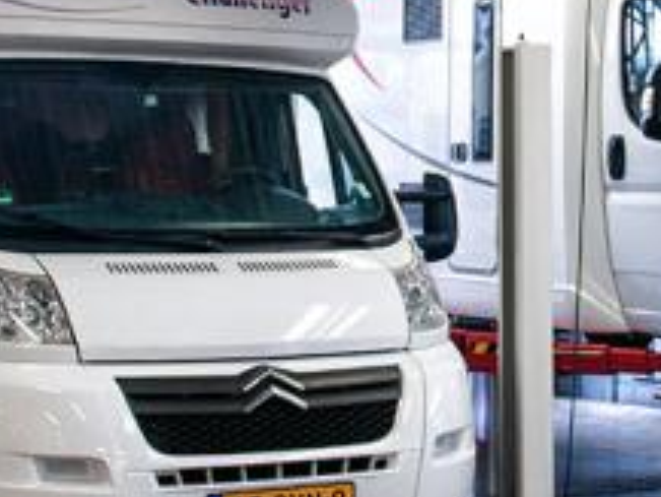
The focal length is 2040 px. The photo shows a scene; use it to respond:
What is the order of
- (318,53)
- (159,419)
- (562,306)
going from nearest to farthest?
(159,419) → (318,53) → (562,306)

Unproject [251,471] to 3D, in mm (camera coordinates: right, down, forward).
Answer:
(-237, 679, 6368)

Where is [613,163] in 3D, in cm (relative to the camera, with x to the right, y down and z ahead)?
(127, -38, 909)

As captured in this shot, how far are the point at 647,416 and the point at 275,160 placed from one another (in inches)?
318

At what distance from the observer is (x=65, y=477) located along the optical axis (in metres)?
6.21

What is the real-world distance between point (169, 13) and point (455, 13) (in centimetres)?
291

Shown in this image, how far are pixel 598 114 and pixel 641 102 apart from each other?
0.26 metres

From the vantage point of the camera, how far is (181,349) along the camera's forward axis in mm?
6361

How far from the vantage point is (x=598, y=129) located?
9171 mm

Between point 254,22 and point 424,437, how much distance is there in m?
1.71

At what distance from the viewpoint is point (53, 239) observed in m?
6.67

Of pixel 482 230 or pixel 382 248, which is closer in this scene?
pixel 382 248

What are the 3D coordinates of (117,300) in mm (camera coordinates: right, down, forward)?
(-648, 156, 6405)

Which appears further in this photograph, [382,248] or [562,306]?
[562,306]

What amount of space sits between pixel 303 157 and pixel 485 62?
2.58 meters

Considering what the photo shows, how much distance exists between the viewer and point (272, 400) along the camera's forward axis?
6416mm

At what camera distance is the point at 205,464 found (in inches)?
248

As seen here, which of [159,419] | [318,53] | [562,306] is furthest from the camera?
[562,306]

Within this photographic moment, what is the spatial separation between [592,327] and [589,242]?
40 cm

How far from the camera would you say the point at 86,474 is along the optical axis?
621 cm

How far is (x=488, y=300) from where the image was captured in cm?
991

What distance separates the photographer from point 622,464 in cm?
1221
